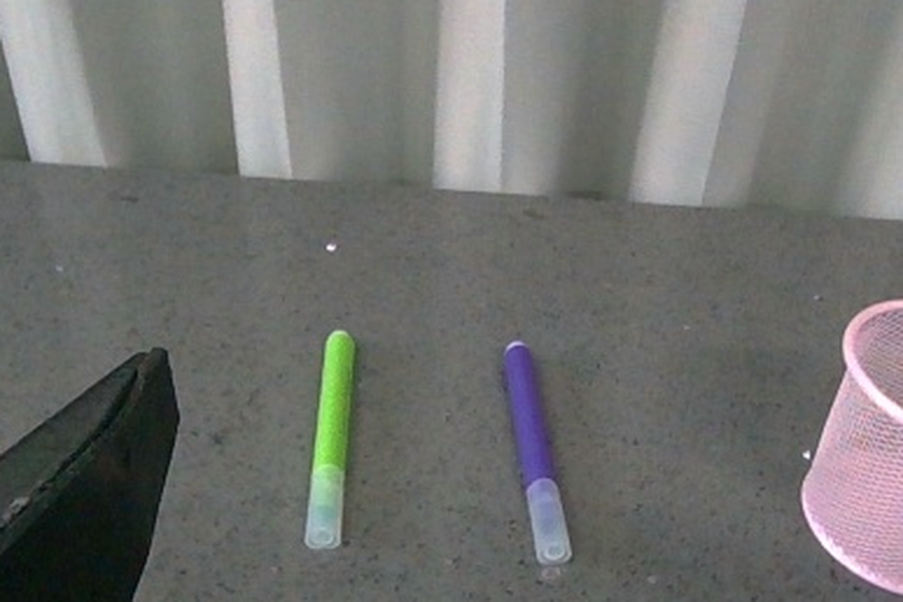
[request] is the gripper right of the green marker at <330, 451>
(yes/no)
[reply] yes
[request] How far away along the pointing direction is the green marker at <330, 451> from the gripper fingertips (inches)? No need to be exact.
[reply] 10 inches
